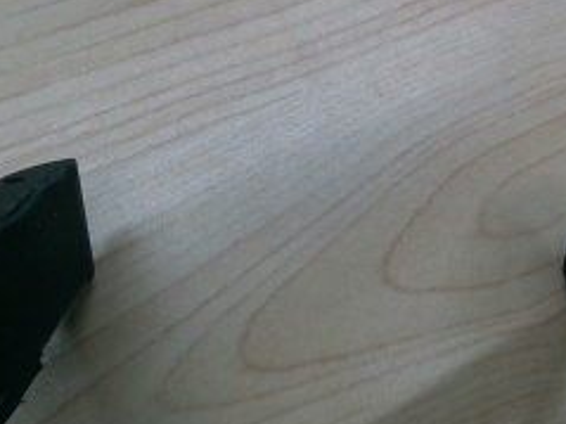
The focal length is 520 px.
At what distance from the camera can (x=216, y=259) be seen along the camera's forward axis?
98mm

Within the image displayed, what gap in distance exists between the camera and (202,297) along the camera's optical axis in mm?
96

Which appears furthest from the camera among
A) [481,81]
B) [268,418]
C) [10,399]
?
[481,81]

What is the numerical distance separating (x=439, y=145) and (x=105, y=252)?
0.07m

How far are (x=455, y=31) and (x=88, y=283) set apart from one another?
0.315 ft

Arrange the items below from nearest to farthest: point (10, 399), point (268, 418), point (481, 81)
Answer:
point (10, 399), point (268, 418), point (481, 81)

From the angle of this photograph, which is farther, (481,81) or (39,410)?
(481,81)

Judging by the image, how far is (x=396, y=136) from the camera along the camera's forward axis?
0.11 meters

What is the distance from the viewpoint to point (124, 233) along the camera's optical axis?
0.329ft

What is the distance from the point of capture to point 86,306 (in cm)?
9.5

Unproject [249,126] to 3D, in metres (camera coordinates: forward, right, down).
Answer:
(0.108, -0.007, -0.018)

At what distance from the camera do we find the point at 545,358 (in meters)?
0.09

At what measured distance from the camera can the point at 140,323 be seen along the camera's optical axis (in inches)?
3.70

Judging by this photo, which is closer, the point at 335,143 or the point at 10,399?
the point at 10,399

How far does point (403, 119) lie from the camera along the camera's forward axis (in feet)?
0.36

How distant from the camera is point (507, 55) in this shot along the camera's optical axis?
0.375ft

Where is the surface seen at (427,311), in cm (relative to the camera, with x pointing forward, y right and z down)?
(9.4, 2.6, 1.8)

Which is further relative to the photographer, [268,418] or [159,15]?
[159,15]

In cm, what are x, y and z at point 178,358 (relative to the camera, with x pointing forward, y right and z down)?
(9.2, -1.8, 2.6)

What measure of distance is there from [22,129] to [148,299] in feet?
0.15

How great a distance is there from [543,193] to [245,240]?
0.06 m

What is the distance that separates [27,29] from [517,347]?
0.405 feet
